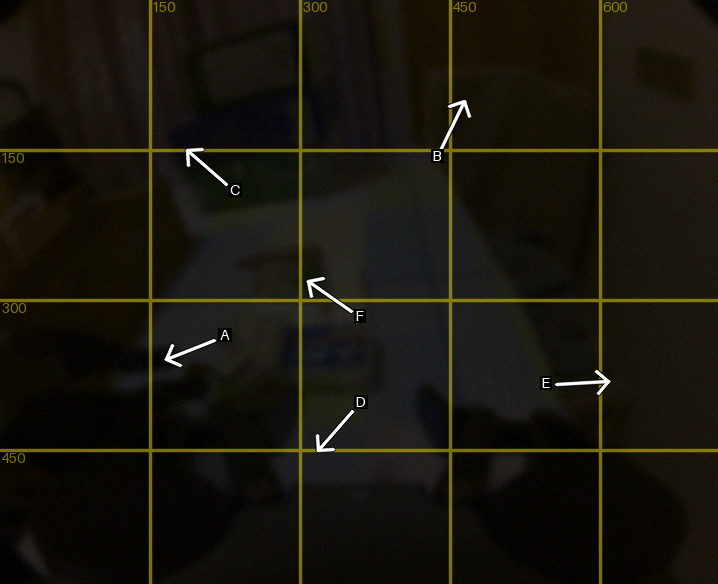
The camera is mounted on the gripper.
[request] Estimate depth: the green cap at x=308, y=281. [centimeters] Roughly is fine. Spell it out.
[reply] Thirty-four centimetres.
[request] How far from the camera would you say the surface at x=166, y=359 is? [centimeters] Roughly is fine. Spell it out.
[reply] Twenty-three centimetres.
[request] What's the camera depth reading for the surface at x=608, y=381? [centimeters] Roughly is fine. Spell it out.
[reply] Fifty-five centimetres.
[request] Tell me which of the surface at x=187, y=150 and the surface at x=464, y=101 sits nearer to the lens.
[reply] The surface at x=187, y=150.
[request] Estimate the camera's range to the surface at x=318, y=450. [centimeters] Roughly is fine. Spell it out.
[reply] Twenty-four centimetres.
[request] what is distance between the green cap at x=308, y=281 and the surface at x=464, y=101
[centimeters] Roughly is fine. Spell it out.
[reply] Fifty-two centimetres.
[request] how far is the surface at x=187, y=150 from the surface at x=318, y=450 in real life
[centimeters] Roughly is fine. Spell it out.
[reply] Fifty-three centimetres.
